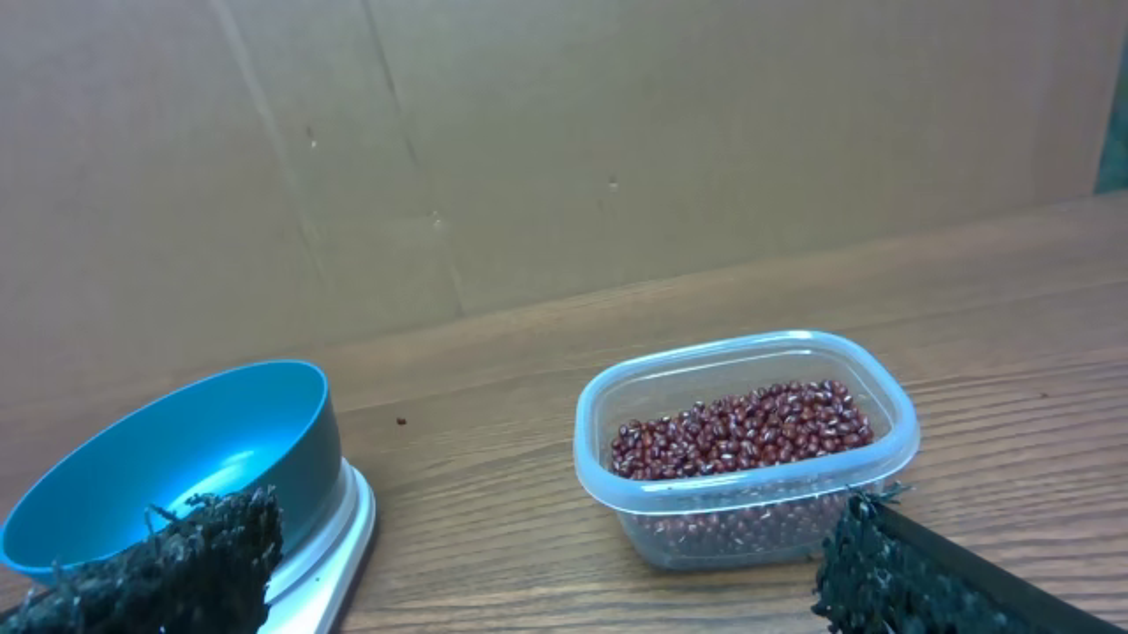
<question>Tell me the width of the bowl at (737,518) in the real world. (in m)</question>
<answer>0.150 metres</answer>
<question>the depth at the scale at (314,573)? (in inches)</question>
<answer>Close to 12.4 inches.</answer>
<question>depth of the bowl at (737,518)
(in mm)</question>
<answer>The camera is 254 millimetres from the bowl at (737,518).</answer>
